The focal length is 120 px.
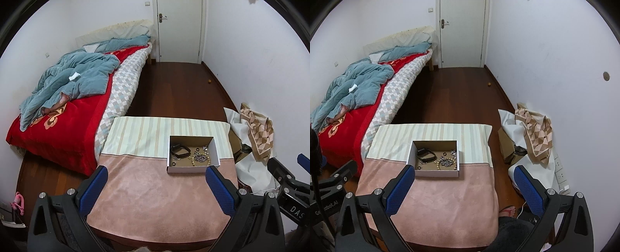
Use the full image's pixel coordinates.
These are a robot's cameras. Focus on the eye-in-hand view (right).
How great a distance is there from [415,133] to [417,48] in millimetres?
1666

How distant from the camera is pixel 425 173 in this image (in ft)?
1.25

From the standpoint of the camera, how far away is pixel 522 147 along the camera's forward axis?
802 mm

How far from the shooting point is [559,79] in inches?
21.06

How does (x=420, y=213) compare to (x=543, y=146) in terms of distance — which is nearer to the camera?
(x=420, y=213)

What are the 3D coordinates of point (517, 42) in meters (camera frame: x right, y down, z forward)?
(0.564, -0.943, 0.899)

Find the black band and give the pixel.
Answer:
(426, 155)

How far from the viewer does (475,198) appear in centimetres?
37.1

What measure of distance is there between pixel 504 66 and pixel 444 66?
1331 millimetres

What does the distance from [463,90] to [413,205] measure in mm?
1549

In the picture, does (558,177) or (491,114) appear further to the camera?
(491,114)

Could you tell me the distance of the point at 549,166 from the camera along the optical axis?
64.3cm

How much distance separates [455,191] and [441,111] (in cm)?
106.2

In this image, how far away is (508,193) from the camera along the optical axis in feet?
2.52

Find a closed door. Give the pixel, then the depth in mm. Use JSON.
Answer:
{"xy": [463, 32], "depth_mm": 1638}

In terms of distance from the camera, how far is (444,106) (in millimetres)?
1383

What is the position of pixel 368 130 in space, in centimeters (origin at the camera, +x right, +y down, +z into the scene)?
(-51.9, -0.6, 49.6)

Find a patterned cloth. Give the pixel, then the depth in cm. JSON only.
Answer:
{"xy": [534, 132], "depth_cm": 74.7}

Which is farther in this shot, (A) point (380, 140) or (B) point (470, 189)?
(A) point (380, 140)

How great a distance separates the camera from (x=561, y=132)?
58.5cm
